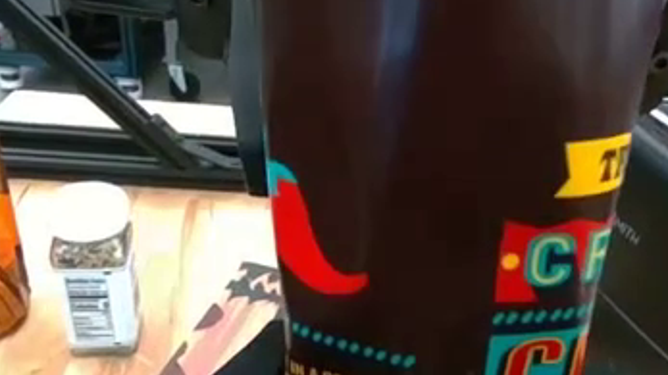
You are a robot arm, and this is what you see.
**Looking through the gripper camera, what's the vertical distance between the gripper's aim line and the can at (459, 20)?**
0.056 m up.

